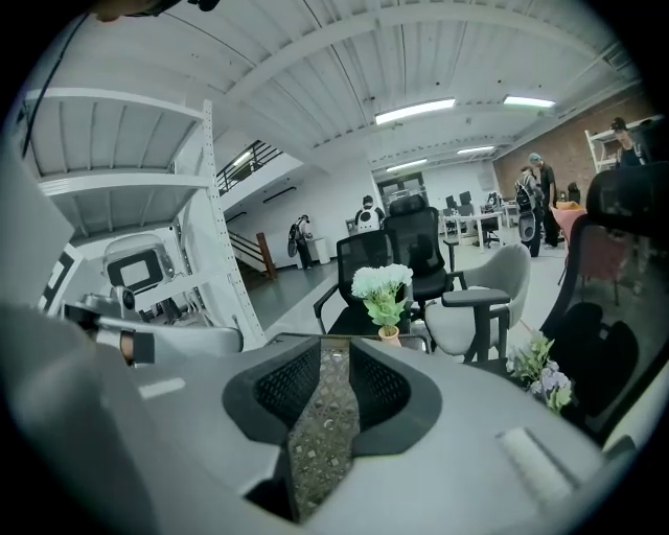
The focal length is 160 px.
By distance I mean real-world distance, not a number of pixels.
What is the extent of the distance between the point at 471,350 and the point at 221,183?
6.35 meters

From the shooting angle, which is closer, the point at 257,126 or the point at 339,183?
the point at 257,126

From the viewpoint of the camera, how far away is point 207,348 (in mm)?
87

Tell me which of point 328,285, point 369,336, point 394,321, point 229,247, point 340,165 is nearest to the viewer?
point 394,321

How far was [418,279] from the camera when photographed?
1.23 m

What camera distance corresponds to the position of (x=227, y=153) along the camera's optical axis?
339.3 cm

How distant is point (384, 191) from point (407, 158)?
124.9cm

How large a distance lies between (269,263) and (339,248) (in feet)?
11.05

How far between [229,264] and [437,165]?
19.096ft

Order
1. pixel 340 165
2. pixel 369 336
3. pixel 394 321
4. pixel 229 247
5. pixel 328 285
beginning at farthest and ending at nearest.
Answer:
pixel 340 165
pixel 328 285
pixel 229 247
pixel 369 336
pixel 394 321

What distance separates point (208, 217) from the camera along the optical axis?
0.96 meters

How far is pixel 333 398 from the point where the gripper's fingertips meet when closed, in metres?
0.36

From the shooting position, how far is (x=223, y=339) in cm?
9.9

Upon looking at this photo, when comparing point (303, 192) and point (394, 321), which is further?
point (303, 192)

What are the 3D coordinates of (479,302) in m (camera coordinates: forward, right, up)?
(0.387, 0.453, -0.126)

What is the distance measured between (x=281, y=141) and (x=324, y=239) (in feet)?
8.78

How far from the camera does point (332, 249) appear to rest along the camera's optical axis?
455.8 cm

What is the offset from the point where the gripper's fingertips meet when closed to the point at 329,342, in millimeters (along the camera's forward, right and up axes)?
(451, -10, -247)

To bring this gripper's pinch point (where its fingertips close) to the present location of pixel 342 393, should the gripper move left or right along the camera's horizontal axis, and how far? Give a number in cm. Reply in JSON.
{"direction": "right", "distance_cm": 2.7}

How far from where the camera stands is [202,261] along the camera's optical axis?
2.933ft

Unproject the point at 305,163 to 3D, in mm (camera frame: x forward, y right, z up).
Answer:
(3038, -609, 2108)

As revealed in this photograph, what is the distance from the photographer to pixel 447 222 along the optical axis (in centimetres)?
435.1

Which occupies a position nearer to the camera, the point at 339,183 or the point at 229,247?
the point at 229,247

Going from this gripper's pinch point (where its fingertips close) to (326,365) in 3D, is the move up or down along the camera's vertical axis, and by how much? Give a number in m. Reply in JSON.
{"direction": "down", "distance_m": 0.273}

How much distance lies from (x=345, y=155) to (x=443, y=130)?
8.185 ft

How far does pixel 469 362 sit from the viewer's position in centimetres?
43.2

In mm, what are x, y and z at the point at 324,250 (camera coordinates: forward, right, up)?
(4350, -270, 334)
